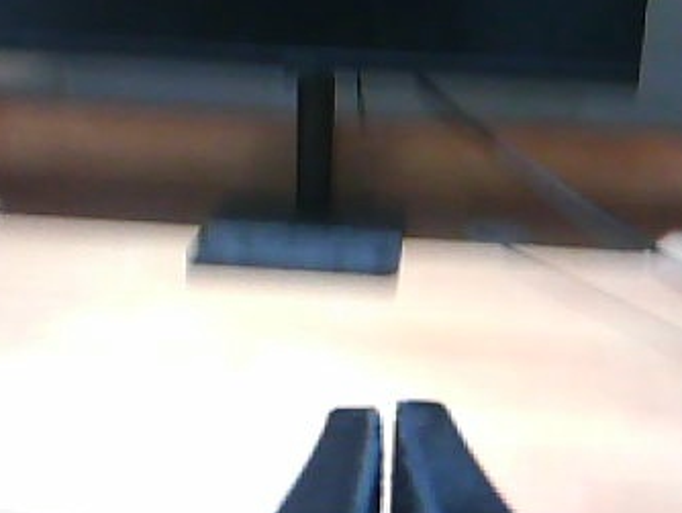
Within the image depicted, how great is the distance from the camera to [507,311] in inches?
30.95

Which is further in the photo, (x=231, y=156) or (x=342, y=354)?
(x=231, y=156)

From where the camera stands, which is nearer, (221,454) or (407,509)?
(407,509)

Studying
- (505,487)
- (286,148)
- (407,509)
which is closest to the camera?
(407,509)

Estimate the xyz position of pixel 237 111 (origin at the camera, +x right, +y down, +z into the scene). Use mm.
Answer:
(-102, -144, 1005)

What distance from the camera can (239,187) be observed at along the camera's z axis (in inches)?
39.70

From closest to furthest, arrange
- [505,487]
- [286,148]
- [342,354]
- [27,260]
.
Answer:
[505,487] → [342,354] → [27,260] → [286,148]

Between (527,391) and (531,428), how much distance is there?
46mm

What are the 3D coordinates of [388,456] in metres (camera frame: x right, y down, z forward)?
(0.005, 0.022, 0.110)

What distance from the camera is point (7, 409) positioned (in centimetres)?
62.3

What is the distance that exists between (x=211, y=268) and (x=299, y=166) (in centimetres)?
16.0

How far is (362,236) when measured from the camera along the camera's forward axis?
2.937ft

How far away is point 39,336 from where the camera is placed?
71.4 cm

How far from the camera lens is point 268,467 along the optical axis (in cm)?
57.8

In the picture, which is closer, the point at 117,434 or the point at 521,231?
the point at 117,434

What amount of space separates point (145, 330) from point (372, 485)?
0.650 m

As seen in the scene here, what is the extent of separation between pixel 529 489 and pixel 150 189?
574 millimetres

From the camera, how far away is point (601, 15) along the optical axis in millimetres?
824

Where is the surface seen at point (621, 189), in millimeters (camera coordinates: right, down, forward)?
(284, -68, 1010)

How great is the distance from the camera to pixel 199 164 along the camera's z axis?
100.7cm

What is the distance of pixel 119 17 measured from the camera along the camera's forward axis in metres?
0.838

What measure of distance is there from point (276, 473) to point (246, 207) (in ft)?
1.420

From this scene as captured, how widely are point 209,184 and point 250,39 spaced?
0.670 ft
